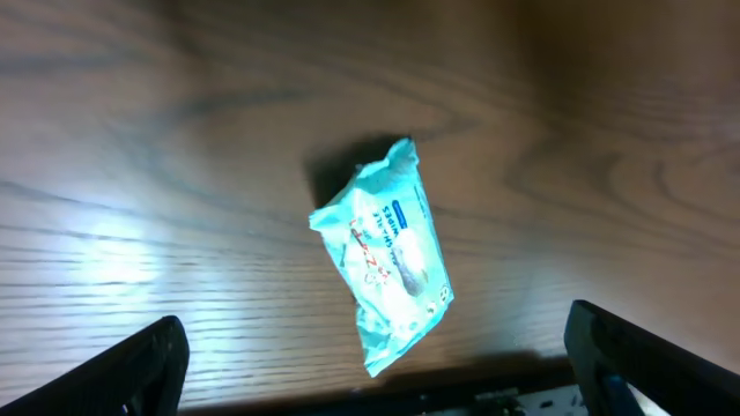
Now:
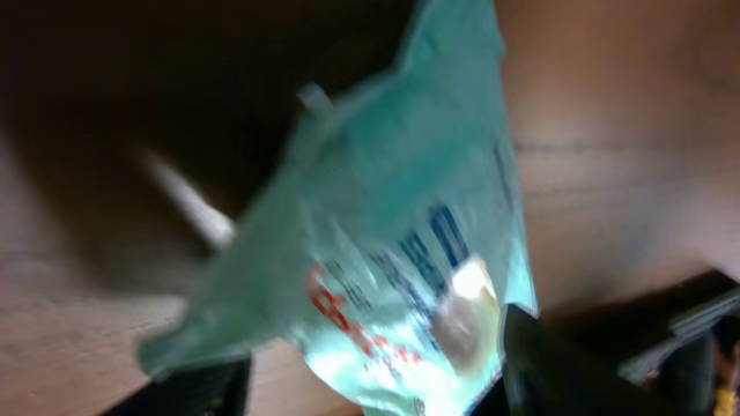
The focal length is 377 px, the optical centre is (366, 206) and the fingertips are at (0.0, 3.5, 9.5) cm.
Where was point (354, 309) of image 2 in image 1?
[365, 238]
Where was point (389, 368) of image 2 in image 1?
[375, 282]
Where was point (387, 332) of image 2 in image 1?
[376, 251]
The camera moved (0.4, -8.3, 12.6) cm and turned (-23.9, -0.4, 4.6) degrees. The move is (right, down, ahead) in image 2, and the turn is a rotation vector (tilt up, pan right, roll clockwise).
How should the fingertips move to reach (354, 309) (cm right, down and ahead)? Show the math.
Same point in image 1: (365, 238)
Lens distortion: small
Corrected for the turn = (365, 238) rotated by (23.9, 0.4, -4.6) degrees = (364, 76)
Disparity in y = 76 - 309 = -233 px
Pixels from centre = 76 - 206 = -130 px
Depth = (focal length * move down - pixels from centre * move ahead) / disparity = (377 * (-8.3) - (-130) * 12.6) / (-233) = (-3129.1 - (-1638)) / (-233) = -1491.1 / (-233) = 6.4 cm
Right of the camera = (x - centre x) * depth / focal length = (354 - 366) * 6.4 / 377 = -0.2 cm
Down from the camera = (y - centre y) * depth / focal length = (309 - 206) * 6.4 / 377 = 1.7 cm
Offset = (right, down, depth) - fingertips = (-0.2, 1.7, 6.4) - (0.0, 3.5, 9.5) = (-0.2, -1.8, -3.1) cm
Is that point where the fingertips would close? no
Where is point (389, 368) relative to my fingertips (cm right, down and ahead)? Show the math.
Same point in image 1: (375, 282)
Lens distortion: small
Corrected for the turn = (375, 282) rotated by (23.9, 0.4, -4.6) degrees = (377, 121)
Disparity in y = 121 - 368 = -247 px
Pixels from centre = 121 - 206 = -85 px
Depth = (focal length * move down - pixels from centre * move ahead) / disparity = (377 * (-8.3) - (-85) * 12.6) / (-247) = (-3129.1 - (-1071)) / (-247) = -2058.1 / (-247) = 8.3 cm
Right of the camera = (x - centre x) * depth / focal length = (389 - 366) * 8.3 / 377 = 0.5 cm
Down from the camera = (y - centre y) * depth / focal length = (368 - 206) * 8.3 / 377 = 3.6 cm
Offset = (right, down, depth) - fingertips = (0.5, 3.6, 8.3) - (0.0, 3.5, 9.5) = (0.5, 0.1, -1.2) cm
Is that point where the fingertips would close? yes
